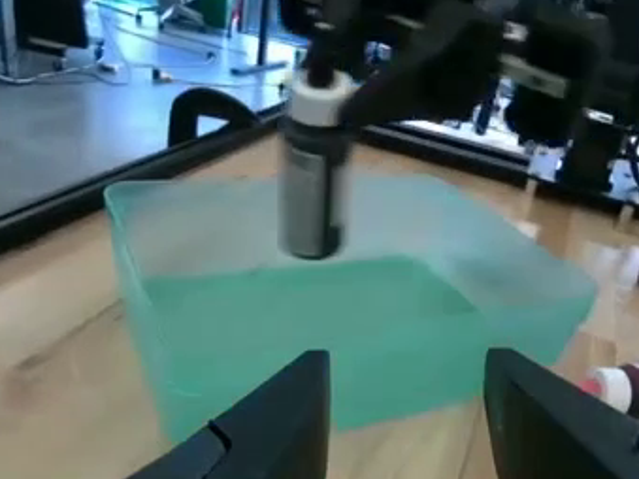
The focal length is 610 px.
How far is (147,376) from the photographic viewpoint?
0.33 metres

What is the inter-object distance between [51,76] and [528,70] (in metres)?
4.06

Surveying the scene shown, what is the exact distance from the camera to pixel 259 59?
4446 mm

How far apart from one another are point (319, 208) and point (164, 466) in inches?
9.30

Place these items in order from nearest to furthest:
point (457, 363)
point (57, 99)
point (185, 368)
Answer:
point (185, 368) < point (457, 363) < point (57, 99)

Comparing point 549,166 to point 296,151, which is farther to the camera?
point 549,166

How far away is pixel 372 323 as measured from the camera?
408 mm

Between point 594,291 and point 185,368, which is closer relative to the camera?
point 185,368

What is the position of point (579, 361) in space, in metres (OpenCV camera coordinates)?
(0.176, 0.082, 0.399)

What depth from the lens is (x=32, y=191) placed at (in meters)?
2.42

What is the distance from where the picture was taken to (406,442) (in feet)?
1.02

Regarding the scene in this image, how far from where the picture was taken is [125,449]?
0.29m

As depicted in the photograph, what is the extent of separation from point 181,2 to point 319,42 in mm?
4895

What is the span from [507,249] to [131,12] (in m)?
4.74

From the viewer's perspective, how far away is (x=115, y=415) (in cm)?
30.4

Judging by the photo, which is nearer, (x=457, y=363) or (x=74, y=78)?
(x=457, y=363)

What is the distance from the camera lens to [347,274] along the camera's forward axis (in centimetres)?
46.7

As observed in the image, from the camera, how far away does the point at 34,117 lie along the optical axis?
3183 millimetres

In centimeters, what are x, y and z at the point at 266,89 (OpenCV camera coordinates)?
(-31.6, -91.4, 382.8)

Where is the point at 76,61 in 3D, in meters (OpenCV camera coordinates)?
(-1.554, -1.139, 4.076)

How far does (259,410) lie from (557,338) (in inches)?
12.30

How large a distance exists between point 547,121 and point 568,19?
48 millimetres

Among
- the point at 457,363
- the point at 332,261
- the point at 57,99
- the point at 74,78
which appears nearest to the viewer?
the point at 457,363
